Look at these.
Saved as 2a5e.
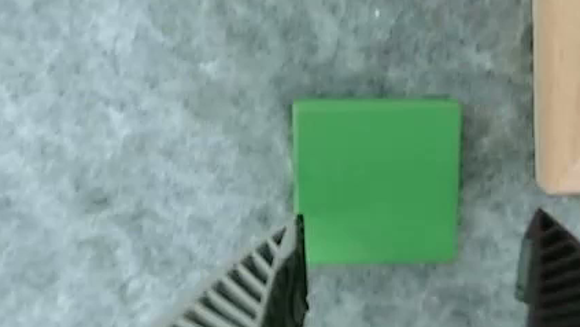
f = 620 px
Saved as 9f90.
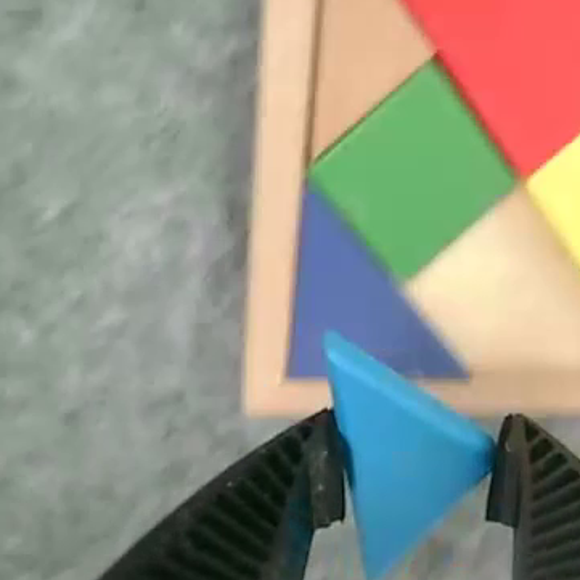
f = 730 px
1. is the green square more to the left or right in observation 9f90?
Right
